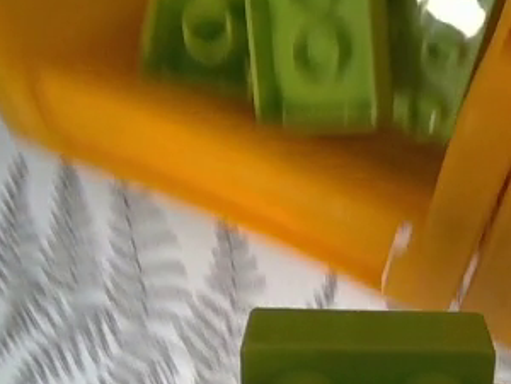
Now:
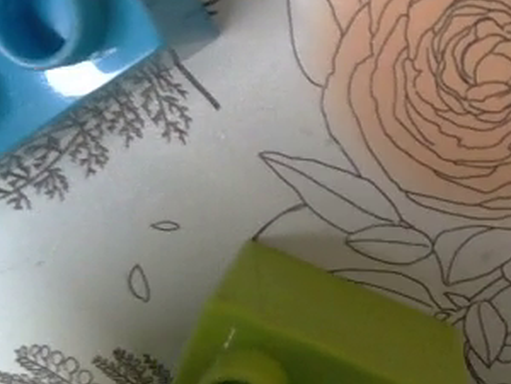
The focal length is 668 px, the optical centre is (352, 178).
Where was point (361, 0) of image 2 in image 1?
out of view
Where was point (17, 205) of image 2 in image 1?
out of view
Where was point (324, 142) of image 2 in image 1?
out of view
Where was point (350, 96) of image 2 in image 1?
out of view
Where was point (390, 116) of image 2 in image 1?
out of view
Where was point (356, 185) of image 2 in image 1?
out of view
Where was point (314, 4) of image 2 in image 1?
out of view
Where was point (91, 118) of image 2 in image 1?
out of view
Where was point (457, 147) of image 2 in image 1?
out of view
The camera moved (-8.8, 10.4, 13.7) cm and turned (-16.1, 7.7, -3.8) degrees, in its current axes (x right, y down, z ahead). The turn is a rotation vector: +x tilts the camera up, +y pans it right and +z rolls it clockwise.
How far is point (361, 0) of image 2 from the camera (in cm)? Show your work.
Match in image 1: out of view, so can't triangulate
Depth by eye ≈ 8.0 cm
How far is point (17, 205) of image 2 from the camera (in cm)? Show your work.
Match in image 1: out of view, so can't triangulate
Depth by eye ≈ 9.1 cm
